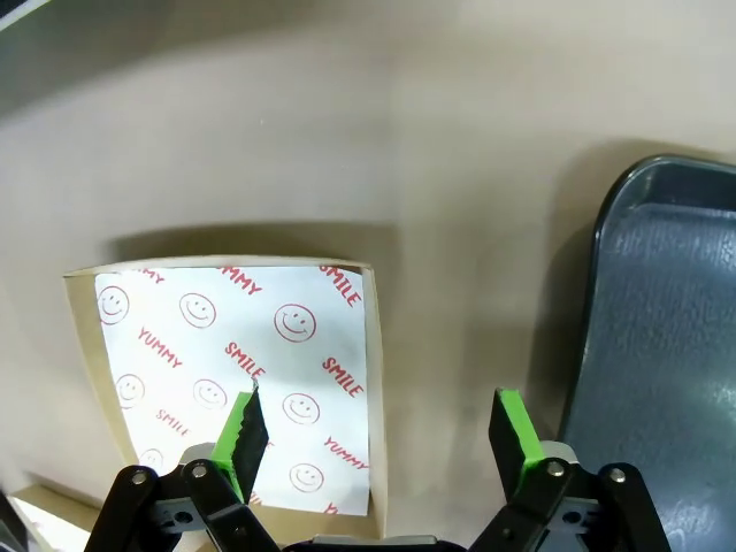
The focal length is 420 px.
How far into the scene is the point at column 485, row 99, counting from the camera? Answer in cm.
roughly 13.5 centimetres
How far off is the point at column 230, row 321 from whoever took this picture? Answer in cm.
roughly 17.4 centimetres
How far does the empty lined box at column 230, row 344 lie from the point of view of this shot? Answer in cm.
roughly 17.8 centimetres
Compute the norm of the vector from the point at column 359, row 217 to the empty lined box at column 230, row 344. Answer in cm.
roughly 8.2 centimetres
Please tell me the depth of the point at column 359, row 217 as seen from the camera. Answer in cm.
roughly 15.4 centimetres
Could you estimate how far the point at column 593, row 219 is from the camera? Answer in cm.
roughly 14.5 centimetres
